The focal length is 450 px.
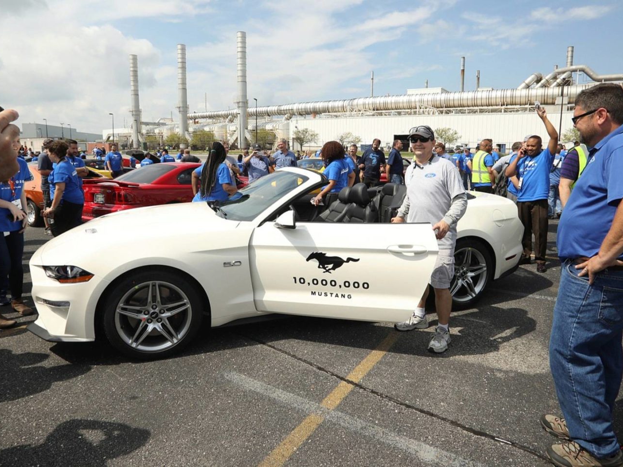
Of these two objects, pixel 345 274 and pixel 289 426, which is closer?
pixel 289 426

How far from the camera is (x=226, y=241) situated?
3424 mm

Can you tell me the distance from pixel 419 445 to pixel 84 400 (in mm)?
2087

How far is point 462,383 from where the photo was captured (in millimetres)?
3104

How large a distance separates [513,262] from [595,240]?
286 centimetres

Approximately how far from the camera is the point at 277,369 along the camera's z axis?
3283 millimetres

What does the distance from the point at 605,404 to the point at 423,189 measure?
1.88 metres

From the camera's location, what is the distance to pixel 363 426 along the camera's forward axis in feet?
8.54

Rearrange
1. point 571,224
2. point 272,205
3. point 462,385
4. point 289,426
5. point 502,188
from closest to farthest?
point 571,224 < point 289,426 < point 462,385 < point 272,205 < point 502,188

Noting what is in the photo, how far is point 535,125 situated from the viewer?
6535cm

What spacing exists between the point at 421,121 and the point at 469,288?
247 feet

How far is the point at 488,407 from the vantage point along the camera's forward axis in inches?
110

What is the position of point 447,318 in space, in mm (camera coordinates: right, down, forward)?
(1087, 681, 3579)

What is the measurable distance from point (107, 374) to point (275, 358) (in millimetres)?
1200

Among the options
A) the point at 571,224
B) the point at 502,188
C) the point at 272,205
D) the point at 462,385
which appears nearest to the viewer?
the point at 571,224

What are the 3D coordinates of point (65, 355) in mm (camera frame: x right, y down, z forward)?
(-1914, 952, 3491)

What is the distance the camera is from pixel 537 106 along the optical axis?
4874 mm

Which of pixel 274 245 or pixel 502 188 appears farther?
pixel 502 188

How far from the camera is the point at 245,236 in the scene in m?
3.48

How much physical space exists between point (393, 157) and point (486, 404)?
920 centimetres

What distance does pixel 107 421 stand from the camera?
2.65m

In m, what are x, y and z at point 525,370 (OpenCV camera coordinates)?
(1.58, 1.02, 3.30)

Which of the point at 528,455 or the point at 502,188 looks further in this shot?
the point at 502,188
